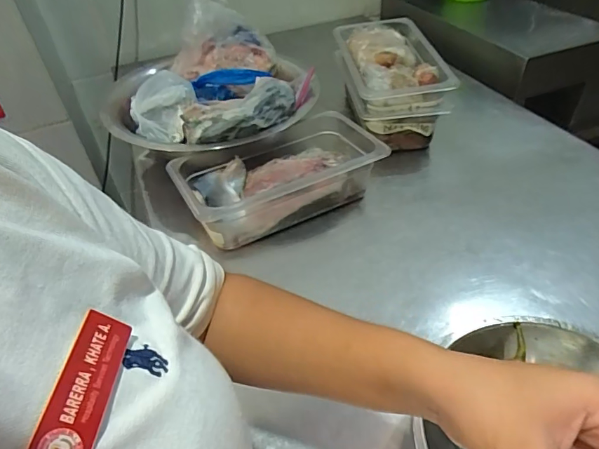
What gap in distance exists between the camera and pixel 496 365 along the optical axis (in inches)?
8.83

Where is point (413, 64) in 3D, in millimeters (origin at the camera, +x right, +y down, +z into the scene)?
(227, -319, 868)

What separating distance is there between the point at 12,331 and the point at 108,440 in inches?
2.22

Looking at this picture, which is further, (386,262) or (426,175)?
(426,175)

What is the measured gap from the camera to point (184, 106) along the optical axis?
740 millimetres

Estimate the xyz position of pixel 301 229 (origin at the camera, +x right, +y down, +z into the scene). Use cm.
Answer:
(0.4, 0.8, 69.0)

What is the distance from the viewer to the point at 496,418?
20.4 cm

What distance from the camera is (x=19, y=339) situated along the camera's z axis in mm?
171

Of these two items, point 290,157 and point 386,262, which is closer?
point 386,262

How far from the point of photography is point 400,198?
74.6 cm

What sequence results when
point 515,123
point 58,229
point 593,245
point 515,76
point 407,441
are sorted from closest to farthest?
point 58,229 → point 407,441 → point 593,245 → point 515,123 → point 515,76

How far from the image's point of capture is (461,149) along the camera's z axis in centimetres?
84.7

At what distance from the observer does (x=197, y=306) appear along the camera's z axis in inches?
12.15

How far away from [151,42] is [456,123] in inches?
32.43

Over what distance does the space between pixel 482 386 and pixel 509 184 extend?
61.2 cm

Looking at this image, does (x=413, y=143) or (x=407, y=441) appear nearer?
(x=407, y=441)

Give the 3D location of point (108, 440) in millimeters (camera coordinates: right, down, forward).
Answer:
(-74, 84, 169)

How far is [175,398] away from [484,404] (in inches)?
5.74

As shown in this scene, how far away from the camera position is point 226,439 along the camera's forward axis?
20.7 cm

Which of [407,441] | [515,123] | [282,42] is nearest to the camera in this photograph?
[407,441]

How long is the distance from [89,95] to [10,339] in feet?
4.17

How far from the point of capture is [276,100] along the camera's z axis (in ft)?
2.40

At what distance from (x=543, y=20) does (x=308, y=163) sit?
100.2 centimetres
